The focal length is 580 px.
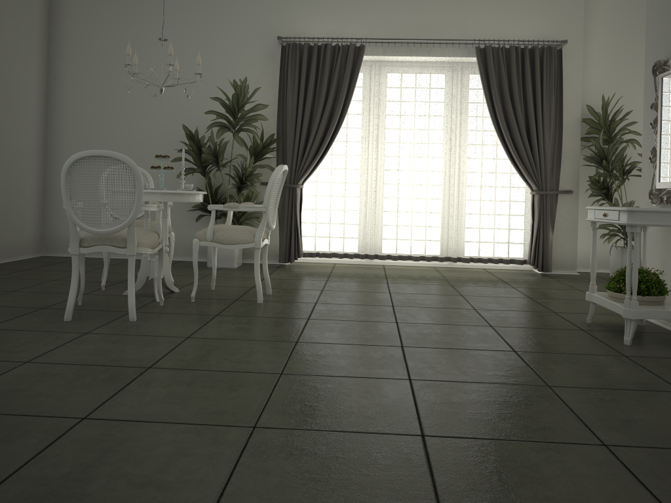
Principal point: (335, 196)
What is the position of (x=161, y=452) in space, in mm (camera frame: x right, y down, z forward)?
(-545, 801, 1812)

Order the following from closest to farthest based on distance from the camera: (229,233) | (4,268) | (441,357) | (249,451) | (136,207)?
(249,451) < (441,357) < (136,207) < (229,233) < (4,268)

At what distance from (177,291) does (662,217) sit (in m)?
3.54

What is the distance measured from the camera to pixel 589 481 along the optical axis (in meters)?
1.70

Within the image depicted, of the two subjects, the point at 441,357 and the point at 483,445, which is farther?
the point at 441,357

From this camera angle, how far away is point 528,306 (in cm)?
453

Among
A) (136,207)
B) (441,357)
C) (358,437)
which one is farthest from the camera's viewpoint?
(136,207)

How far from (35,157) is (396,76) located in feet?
14.4

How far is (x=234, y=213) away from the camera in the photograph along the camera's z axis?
21.4ft

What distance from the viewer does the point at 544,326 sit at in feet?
12.5

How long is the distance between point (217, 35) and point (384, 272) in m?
3.44

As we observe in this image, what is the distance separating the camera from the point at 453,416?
7.15ft

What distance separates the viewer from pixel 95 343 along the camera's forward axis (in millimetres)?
3077

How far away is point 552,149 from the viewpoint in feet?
21.5

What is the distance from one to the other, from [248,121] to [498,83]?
286 centimetres

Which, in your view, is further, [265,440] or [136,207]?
[136,207]

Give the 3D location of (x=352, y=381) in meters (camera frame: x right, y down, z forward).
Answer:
(0.08, 0.82, 2.56)

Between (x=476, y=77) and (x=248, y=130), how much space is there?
2.70m

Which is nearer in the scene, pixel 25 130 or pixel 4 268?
pixel 4 268

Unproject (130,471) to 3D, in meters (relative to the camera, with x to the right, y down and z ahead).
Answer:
(-0.60, 0.80, 1.68)

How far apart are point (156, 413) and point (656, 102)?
148 inches

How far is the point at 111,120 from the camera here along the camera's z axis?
7026 millimetres

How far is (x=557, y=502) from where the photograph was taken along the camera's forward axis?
158 cm
